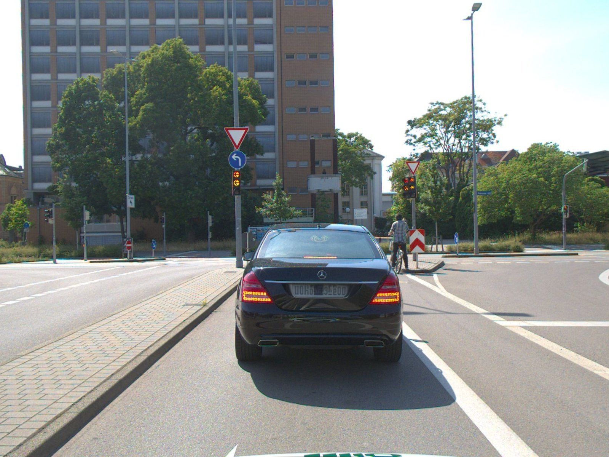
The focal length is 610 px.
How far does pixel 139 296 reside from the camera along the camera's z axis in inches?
531

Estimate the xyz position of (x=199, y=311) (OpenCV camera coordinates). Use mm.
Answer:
(-1721, 1291, 10127)

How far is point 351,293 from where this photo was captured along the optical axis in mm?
6015

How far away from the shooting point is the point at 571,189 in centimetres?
5217

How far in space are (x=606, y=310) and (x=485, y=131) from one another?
67857mm

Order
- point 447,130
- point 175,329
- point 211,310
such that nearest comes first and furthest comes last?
point 175,329
point 211,310
point 447,130

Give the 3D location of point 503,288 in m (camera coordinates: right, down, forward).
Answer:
(4.96, 1.42, 15.23)

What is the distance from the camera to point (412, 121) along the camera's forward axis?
7539 cm

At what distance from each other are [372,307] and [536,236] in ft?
167

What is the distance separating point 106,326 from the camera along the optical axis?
862 cm

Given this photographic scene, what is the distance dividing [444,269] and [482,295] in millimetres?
7545

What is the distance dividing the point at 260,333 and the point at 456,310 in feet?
20.2

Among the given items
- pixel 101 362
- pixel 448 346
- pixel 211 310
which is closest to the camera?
pixel 101 362

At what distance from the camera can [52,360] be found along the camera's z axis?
21.0 ft

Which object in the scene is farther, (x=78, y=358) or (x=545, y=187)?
(x=545, y=187)

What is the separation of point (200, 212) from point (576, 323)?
169ft

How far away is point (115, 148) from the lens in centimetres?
5775

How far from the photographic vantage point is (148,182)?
57.1 meters

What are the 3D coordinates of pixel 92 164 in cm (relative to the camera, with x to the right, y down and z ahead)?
(-1946, -556, 5684)

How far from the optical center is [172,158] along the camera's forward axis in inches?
2261

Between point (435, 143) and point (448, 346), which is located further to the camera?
point (435, 143)

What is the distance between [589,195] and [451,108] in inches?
996

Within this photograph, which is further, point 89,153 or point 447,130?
point 447,130
